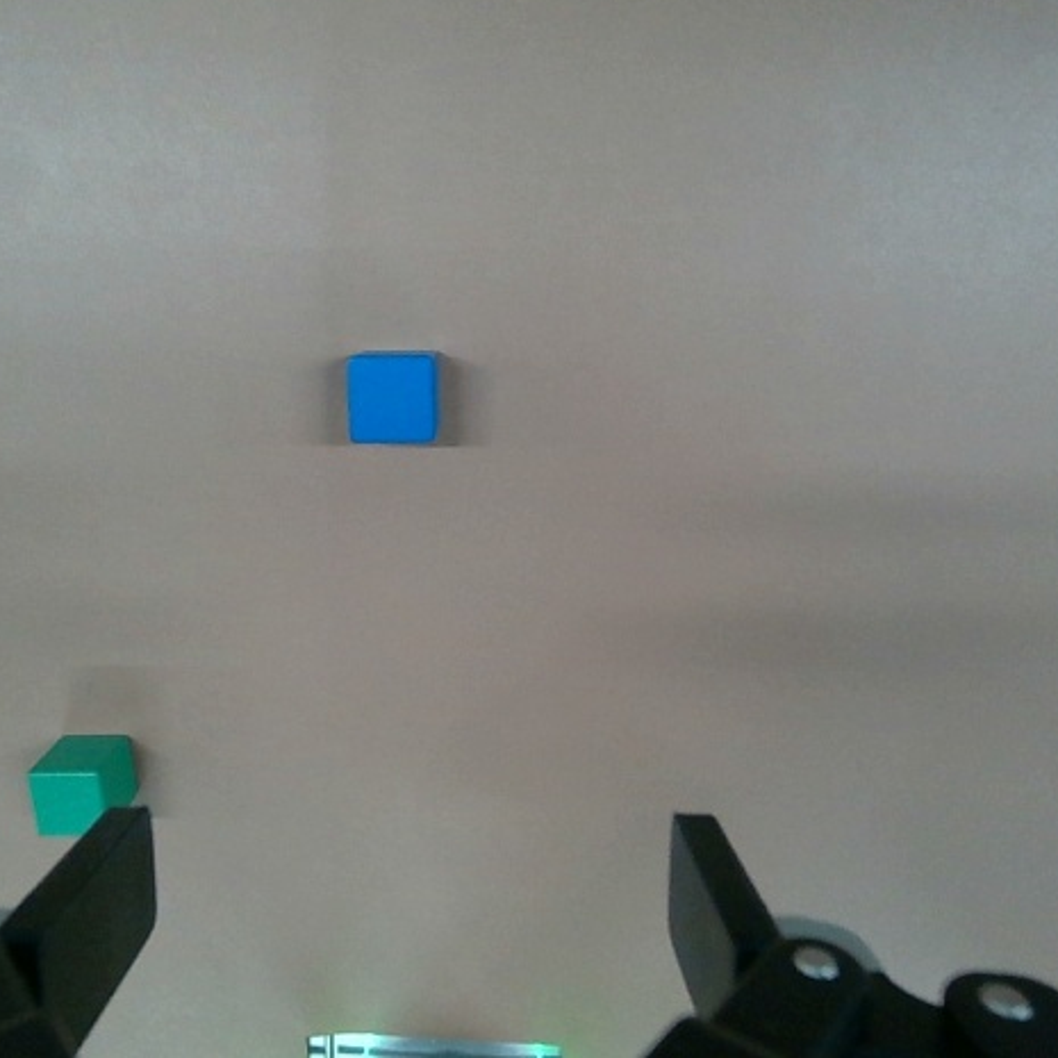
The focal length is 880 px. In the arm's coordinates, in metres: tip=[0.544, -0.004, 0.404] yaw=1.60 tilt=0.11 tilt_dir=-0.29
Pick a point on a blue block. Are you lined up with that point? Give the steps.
Blue block: pixel (390, 385)
Spot straight below the gripper: (478, 466)
Offset right in the image ≈ -0.047 m
Offset up in the image ≈ 0.055 m
Image right, in the arm's axes = (cos(yaw), sin(yaw)) = (cos(1.60), sin(1.60)) = (-0.029, 1.000)
Image up, in the arm's axes = (-sin(yaw), cos(yaw)) = (-1.000, -0.029)
Move = offset right * image right + offset up * image up = -0.047 * (-0.029, 1.000) + 0.055 * (-1.000, -0.029) = (-0.054, -0.049) m
New position = tip + move = (0.544, -0.004) + (-0.054, -0.049) = (0.490, -0.053) m
Distance to move = sqrt((-0.054)^2 + (-0.049)^2) = 0.073 m
Lined up (within 0.02 m)? 0.073 >= 0.02, so no
